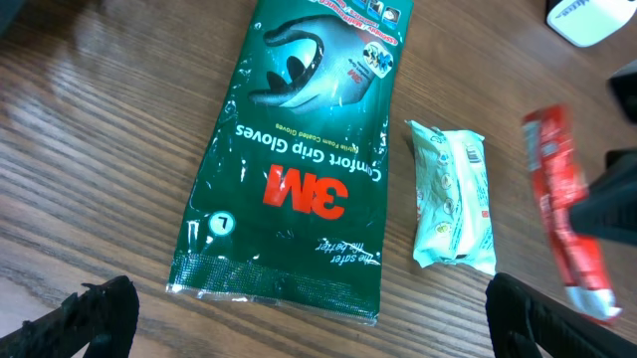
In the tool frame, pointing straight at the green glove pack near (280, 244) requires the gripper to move down.
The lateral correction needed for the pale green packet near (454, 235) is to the right.
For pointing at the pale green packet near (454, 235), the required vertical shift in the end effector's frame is down.
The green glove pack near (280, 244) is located 0.119 m from the end effector's fingertips.
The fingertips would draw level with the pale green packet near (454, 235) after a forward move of 0.130 m.
